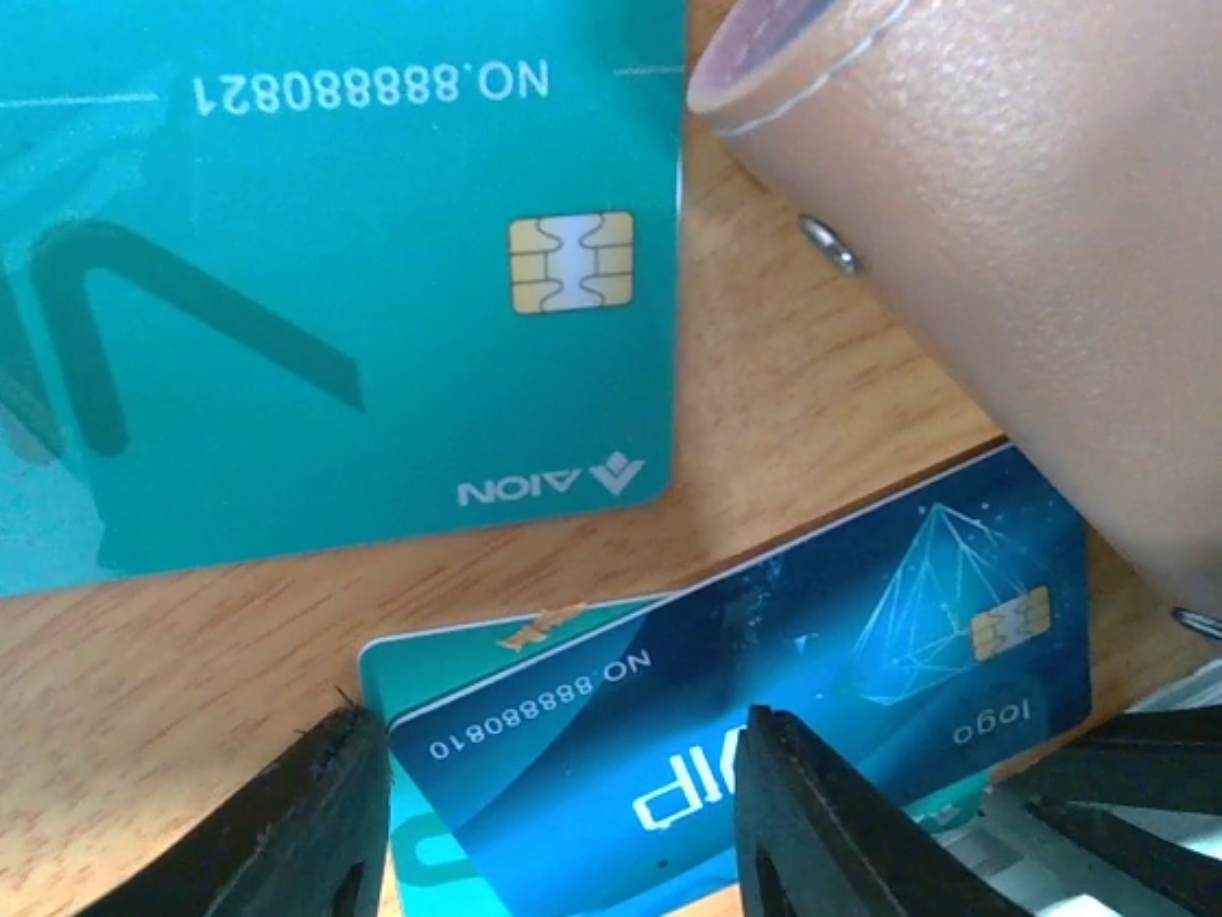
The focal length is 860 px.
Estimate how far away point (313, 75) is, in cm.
6.3
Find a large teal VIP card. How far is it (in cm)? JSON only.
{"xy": [273, 241], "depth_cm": 6.8}
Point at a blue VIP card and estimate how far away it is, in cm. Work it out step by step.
Position in the image: (919, 627)
Opposite edges: (461, 847), (1086, 565)
Apparent span = sqrt((1086 - 461)^2 + (847 - 565)^2) = 686 px
Physical span: about 8.7 cm
Depth = focal length * physical span / apparent span = 860 * 8.7 / 686 = 10.9 cm
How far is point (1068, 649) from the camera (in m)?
0.115
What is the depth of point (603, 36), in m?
0.067
